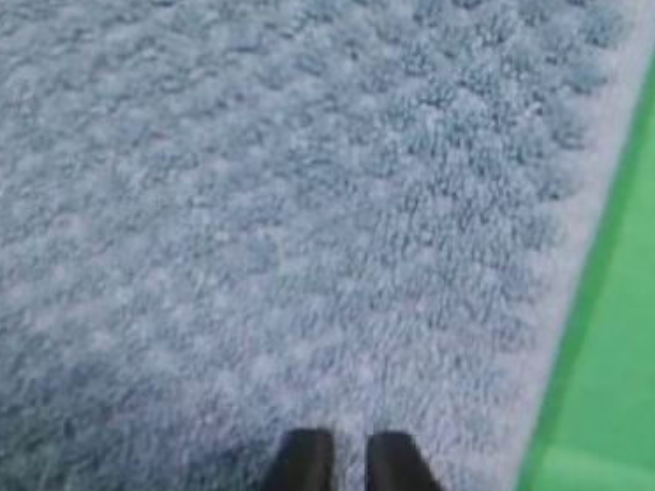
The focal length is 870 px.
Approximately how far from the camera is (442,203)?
16.1 centimetres

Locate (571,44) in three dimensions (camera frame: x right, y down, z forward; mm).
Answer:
(44, -36, 156)

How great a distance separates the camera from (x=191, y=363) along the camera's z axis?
168 mm

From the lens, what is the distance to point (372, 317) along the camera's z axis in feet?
0.540

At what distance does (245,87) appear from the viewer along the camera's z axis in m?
0.165

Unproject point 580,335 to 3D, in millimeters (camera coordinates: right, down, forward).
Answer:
(47, 17, 160)

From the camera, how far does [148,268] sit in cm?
16.8

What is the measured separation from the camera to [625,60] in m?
0.155

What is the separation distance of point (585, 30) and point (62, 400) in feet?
0.396

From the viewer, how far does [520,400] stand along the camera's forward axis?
16.0 centimetres

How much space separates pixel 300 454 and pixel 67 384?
79 millimetres

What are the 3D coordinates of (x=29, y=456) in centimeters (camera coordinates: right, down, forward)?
(-5.8, 4.1, 17.3)

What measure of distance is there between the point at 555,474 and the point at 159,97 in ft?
0.338

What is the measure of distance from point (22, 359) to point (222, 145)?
2.28 inches

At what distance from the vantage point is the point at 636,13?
15.4cm

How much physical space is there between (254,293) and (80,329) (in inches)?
1.39

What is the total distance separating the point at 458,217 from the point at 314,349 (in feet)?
0.121

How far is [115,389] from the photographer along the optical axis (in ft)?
0.559
